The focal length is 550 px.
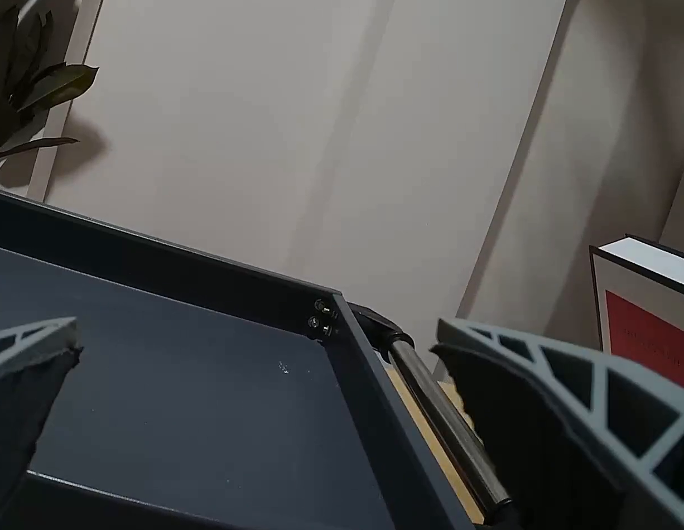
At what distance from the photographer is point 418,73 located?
1.481m

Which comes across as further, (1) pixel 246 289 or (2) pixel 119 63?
(2) pixel 119 63

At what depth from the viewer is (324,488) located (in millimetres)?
365

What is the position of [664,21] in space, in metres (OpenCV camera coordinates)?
(1.169, -0.832, 1.817)

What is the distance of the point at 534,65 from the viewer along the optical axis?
1548 mm

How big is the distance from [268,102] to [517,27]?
2.495ft

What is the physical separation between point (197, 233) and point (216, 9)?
0.692 metres

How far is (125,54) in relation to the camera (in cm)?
146.8

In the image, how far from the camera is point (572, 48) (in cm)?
176.8

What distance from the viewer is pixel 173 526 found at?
0.216 metres

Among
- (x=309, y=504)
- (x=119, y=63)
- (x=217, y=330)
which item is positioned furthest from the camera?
(x=119, y=63)

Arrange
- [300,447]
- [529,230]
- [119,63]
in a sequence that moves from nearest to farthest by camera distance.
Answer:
[300,447], [119,63], [529,230]

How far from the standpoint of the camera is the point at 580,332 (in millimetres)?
2074

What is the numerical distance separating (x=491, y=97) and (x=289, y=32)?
24.70 inches

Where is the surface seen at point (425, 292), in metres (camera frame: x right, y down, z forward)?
(0.254, 0.084, 1.673)

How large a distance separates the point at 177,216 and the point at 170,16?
61.1 cm

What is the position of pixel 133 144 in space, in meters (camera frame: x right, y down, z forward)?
(-0.625, -0.351, 1.550)

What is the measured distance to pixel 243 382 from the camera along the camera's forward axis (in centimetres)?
45.2

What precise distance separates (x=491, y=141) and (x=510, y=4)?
1.307ft

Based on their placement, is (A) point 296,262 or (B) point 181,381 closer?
(B) point 181,381

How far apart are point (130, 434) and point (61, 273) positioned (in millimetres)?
233

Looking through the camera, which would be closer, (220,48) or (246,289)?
(246,289)

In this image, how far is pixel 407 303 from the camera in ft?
5.480
